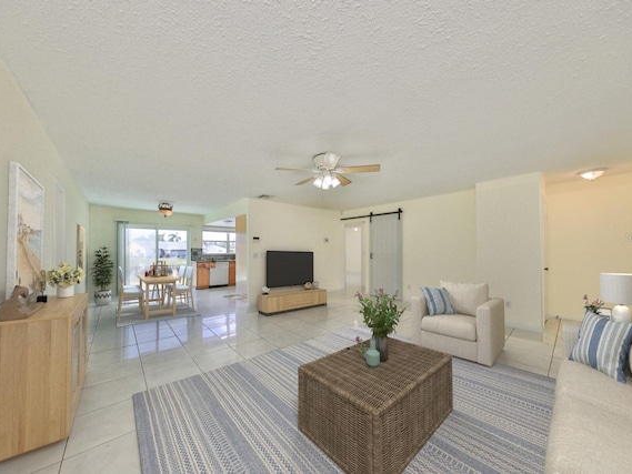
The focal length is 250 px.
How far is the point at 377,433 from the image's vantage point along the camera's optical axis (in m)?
1.32

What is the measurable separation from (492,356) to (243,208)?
5.04 meters

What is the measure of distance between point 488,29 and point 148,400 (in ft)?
11.3

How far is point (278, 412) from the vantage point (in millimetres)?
1985

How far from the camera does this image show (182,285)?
218 inches

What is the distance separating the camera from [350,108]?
2050 mm

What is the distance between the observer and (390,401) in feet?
4.66

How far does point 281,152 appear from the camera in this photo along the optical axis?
3.00m

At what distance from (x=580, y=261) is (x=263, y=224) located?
5.84m

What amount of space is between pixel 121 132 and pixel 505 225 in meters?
5.33

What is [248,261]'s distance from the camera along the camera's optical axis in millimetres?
5492

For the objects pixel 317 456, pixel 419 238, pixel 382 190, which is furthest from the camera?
pixel 419 238

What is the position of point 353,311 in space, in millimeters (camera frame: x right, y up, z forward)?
(768, -1519, 5201)

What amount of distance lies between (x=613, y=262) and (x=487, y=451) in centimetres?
437

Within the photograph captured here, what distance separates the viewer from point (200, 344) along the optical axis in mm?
3392

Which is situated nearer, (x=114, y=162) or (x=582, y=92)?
(x=582, y=92)

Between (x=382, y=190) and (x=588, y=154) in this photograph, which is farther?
(x=382, y=190)

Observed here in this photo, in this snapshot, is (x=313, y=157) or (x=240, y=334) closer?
(x=313, y=157)

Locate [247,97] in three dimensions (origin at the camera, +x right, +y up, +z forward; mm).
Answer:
(-519, 1054, 1918)

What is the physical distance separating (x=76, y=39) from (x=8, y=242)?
1.35m

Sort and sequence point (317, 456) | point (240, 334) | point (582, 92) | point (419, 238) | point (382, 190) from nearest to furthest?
point (317, 456), point (582, 92), point (240, 334), point (382, 190), point (419, 238)

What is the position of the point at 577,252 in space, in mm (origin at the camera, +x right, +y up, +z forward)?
(4351, -259, 4262)

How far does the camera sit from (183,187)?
463 cm
